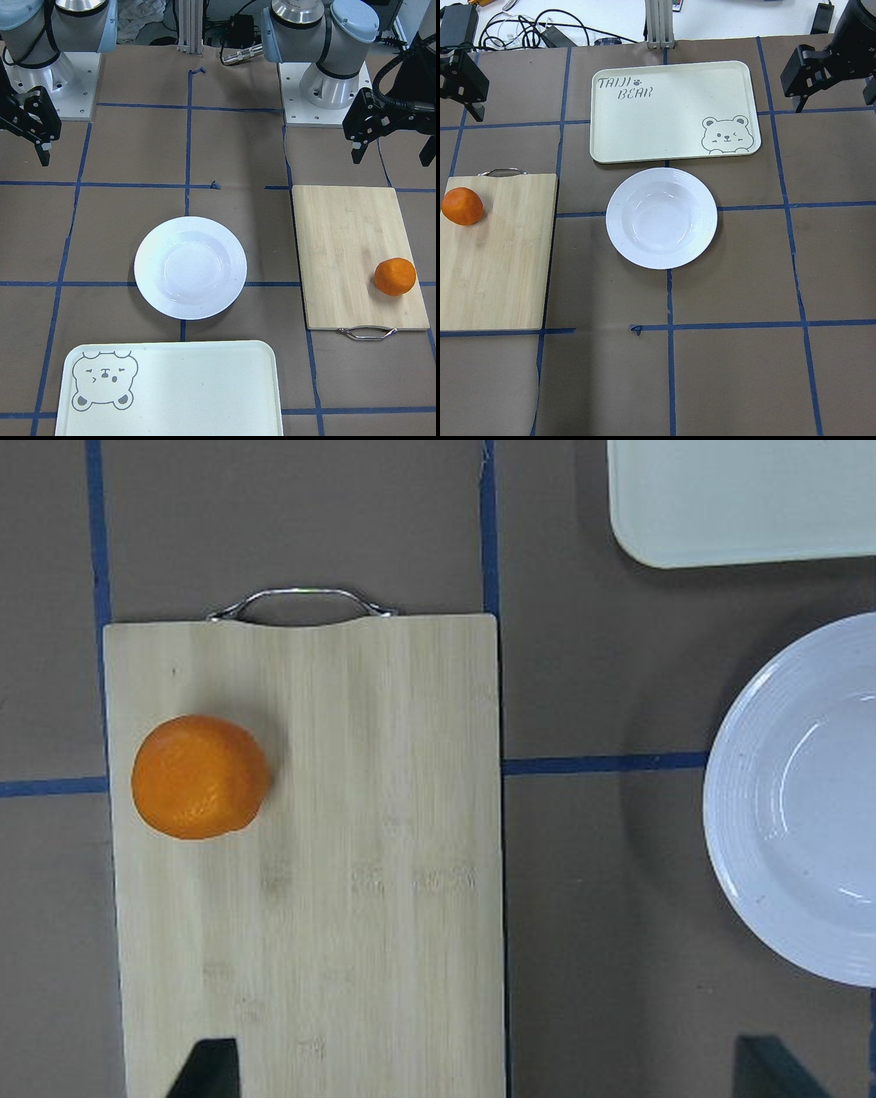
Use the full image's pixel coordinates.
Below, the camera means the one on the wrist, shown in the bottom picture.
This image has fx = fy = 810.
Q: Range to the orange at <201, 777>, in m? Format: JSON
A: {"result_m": 0.438}
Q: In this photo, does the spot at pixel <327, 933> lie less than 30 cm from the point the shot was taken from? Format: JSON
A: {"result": false}
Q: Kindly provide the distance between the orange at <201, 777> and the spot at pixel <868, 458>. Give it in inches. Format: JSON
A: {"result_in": 17.3}
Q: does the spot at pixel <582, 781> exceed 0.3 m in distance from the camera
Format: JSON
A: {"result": true}
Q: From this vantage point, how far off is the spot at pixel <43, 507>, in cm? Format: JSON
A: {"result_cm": 49.7}
